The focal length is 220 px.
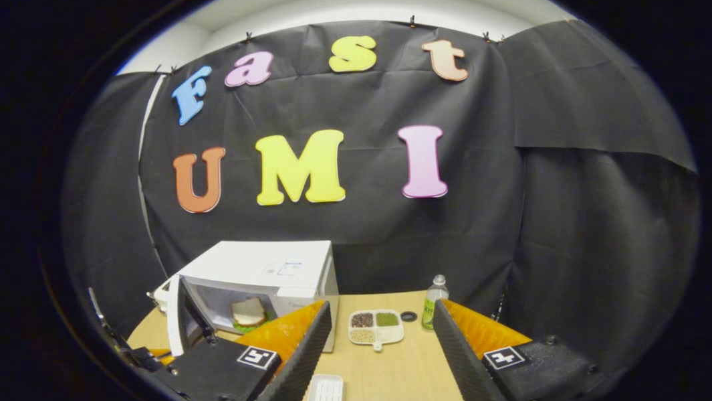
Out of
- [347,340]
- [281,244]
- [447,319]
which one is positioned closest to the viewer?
[447,319]

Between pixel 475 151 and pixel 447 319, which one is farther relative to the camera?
pixel 475 151

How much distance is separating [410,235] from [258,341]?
76.9 cm

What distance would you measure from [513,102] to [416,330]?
1.098 m

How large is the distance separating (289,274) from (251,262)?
14.7cm

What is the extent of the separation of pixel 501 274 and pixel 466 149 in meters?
0.666

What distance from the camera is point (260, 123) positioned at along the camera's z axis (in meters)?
0.754

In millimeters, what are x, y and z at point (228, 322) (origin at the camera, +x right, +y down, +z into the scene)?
(-401, 394, 457)

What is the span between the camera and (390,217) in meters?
0.792

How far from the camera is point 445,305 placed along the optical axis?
0.385ft

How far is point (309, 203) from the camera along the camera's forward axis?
0.801 meters

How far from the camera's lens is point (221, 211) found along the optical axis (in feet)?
2.559

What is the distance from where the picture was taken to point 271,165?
784mm

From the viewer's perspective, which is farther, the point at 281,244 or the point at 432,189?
the point at 432,189

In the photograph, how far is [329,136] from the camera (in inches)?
30.84

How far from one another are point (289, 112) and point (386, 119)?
1.254 ft

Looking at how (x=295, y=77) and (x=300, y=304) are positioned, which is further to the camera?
(x=295, y=77)

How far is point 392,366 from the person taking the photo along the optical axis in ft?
1.164

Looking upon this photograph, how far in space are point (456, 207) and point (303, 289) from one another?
2.135 ft

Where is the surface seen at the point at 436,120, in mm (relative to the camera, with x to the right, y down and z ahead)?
(300, -361, 738)

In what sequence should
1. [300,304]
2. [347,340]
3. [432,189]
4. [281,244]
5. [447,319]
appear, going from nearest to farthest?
1. [447,319]
2. [300,304]
3. [347,340]
4. [281,244]
5. [432,189]

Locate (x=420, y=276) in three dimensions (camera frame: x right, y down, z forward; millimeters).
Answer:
(268, 356, 814)

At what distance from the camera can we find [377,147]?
77.6cm
